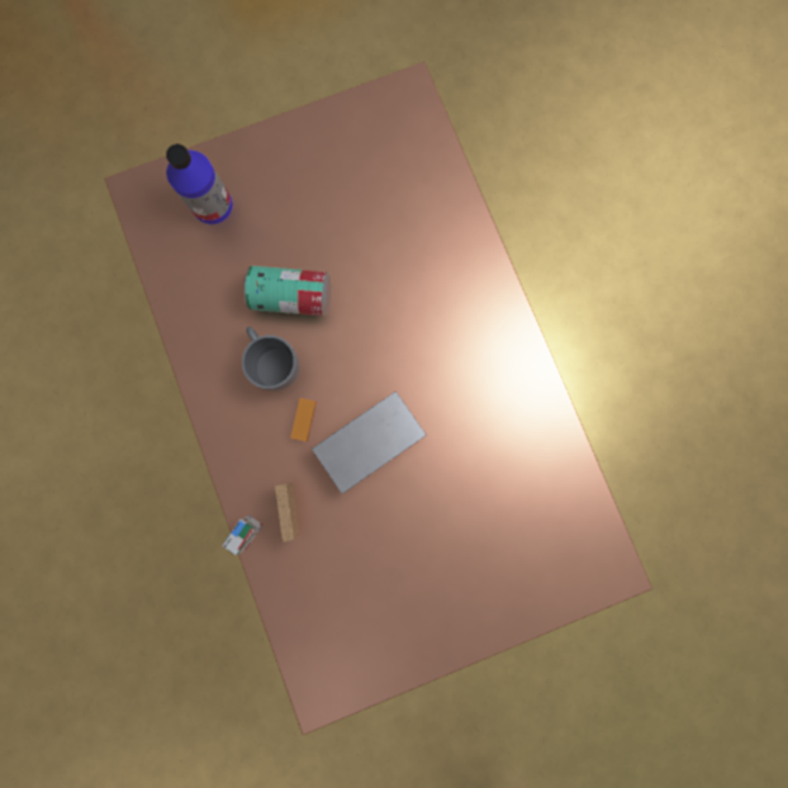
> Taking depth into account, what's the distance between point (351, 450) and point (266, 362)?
approx. 7.7 inches
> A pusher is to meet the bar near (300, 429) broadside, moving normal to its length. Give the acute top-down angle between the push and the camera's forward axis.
approx. 78°
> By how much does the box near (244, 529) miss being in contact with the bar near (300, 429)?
approx. 5.1 inches
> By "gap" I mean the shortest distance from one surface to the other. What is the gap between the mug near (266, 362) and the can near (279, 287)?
approx. 1.1 inches
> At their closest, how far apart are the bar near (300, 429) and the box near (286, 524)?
approx. 2.5 inches
